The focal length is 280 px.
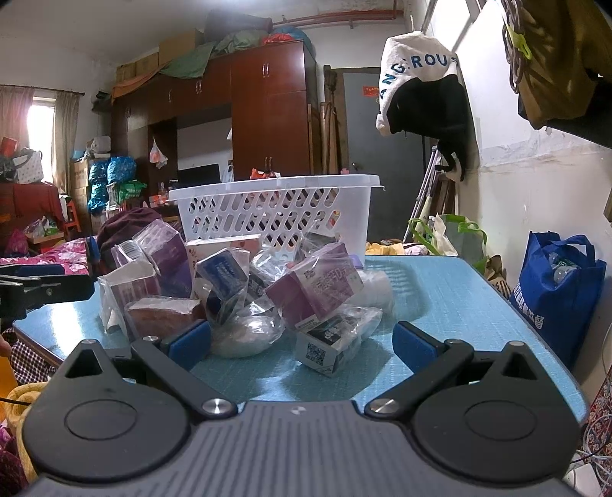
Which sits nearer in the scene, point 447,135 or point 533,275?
point 533,275

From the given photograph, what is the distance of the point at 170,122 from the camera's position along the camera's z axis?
286.1 cm

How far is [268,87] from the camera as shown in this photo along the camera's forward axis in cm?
235.4

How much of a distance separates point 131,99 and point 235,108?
162.5cm

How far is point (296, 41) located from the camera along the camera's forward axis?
216.5 cm

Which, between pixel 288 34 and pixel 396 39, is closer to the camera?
pixel 396 39

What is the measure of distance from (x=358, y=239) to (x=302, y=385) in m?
0.20

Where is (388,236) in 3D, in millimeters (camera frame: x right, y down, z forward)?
(841, -195, 2751)

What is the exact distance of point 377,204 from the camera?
2719 millimetres

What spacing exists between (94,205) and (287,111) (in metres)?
2.46

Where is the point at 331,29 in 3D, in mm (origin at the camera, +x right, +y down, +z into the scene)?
(326, -2595, 2498)

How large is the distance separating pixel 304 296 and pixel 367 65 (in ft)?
10.53

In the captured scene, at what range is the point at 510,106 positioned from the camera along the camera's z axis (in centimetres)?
69.6

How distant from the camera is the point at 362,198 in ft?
1.01

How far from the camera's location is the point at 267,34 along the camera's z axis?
230.6 centimetres

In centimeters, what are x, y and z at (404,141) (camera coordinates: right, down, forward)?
(98.3, -111.2, 250.8)

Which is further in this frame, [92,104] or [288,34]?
[92,104]

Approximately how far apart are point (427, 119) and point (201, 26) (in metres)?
3.08

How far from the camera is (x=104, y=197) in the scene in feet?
9.05

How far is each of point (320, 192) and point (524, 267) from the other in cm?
58.2

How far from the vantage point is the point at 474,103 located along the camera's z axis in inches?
40.62

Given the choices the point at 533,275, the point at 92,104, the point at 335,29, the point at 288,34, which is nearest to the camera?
the point at 533,275

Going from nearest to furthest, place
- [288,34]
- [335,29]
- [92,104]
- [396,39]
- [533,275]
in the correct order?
[533,275] → [396,39] → [288,34] → [335,29] → [92,104]
